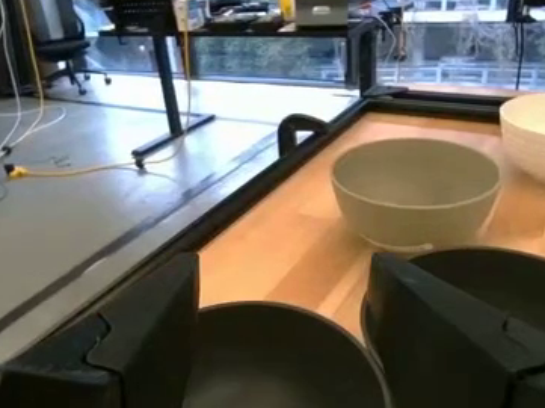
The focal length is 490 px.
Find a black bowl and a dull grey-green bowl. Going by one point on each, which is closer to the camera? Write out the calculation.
Black bowl: at (532, 286), depth ≈ 33.0 cm
Dull grey-green bowl: at (414, 185), depth ≈ 50.9 cm
Compare the depths: 33.0 < 50.9
Closer to the camera: black bowl
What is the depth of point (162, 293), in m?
0.08
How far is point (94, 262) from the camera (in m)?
2.02
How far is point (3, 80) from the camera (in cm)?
410.1
